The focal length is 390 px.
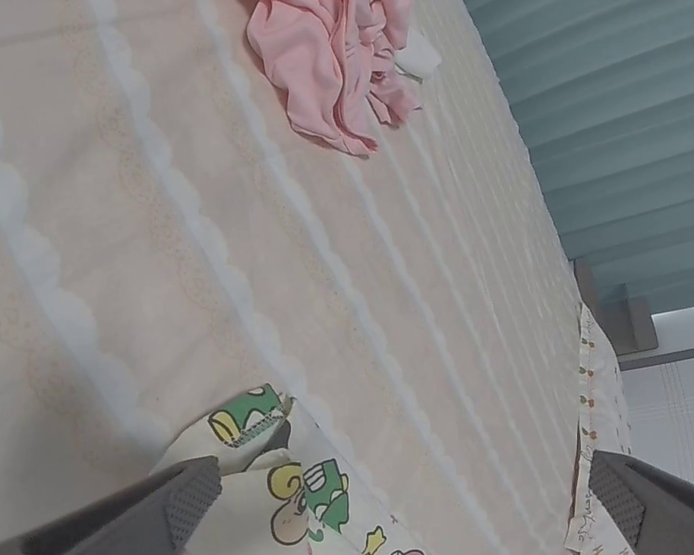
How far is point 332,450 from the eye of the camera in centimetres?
21.6

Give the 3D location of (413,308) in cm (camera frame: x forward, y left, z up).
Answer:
(33.5, -5.7, -2.7)

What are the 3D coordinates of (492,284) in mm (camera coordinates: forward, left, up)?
(516, -199, -10)

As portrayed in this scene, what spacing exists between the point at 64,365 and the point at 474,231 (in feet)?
1.561

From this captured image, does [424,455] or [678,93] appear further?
[678,93]

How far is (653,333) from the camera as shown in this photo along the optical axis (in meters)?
1.317

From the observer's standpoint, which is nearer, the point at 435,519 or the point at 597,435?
the point at 435,519

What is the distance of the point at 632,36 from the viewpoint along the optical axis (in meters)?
0.954

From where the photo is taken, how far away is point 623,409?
94.0 centimetres

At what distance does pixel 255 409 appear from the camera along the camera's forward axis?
187 mm

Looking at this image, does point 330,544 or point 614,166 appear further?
point 614,166

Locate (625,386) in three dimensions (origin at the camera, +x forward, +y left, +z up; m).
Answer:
(1.188, -1.002, -0.411)

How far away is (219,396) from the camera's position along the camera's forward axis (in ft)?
0.596

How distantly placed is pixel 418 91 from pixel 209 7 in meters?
0.316

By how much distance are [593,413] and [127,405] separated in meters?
0.964

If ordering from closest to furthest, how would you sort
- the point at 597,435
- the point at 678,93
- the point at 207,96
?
the point at 207,96
the point at 597,435
the point at 678,93

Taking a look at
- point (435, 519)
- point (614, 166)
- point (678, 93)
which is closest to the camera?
point (435, 519)

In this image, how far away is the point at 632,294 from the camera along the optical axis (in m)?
1.479

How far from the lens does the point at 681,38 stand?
34.25 inches

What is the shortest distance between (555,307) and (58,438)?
948mm

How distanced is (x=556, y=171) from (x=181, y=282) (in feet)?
4.950

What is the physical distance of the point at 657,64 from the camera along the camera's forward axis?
0.959m

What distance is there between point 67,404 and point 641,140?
1.614 metres
